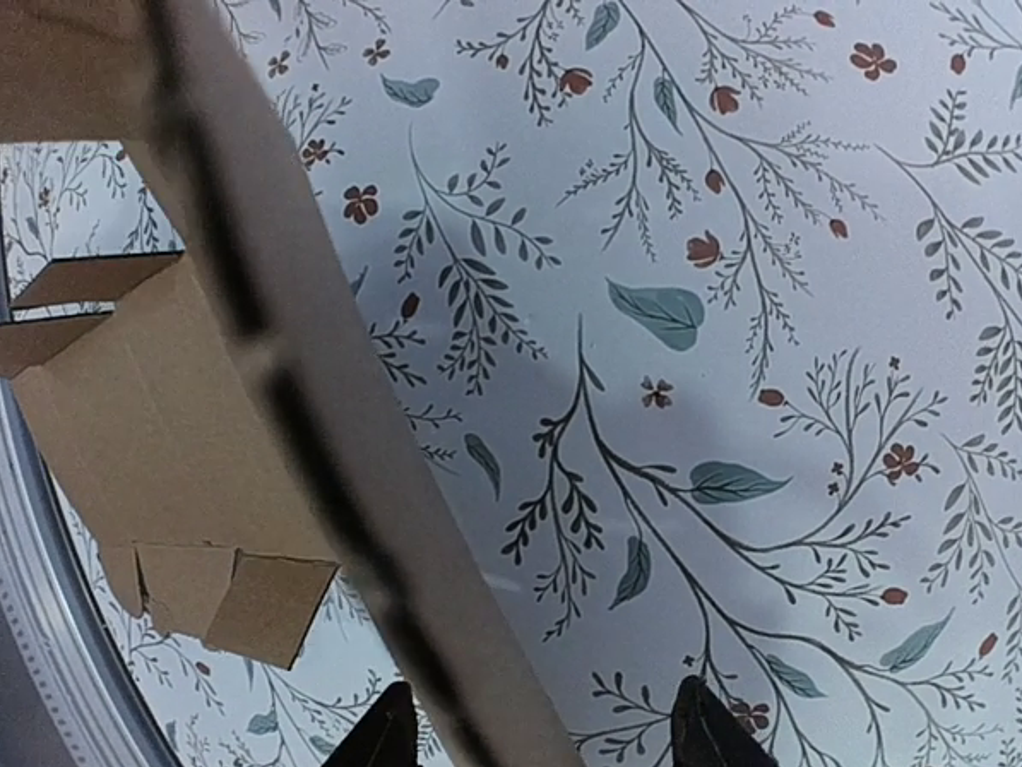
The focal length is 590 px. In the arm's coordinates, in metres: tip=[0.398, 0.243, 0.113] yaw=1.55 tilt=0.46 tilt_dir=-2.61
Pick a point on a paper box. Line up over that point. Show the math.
Paper box: pixel (148, 428)
Spot straight below the gripper: (617, 547)
Offset right in the image ≈ -0.164 m
Offset up in the image ≈ 0.043 m
Image right, in the arm's axes = (cos(yaw), sin(yaw)) = (cos(1.55), sin(1.55)) = (0.021, 1.000)
Image up, in the arm's axes = (-sin(yaw), cos(yaw)) = (-1.000, 0.021)
Move = offset right × image right + offset up × image up = -0.164 × (0.021, 1.000) + 0.043 × (-1.000, 0.021) = (-0.046, -0.163) m
Goal = tip + move = (0.398, 0.243) + (-0.046, -0.163) = (0.352, 0.080) m
Distance to move = √((-0.046)² + (-0.163)²) = 0.169 m
Lined up before the move (within 0.02 m)? 0.169 ≥ 0.02, so no
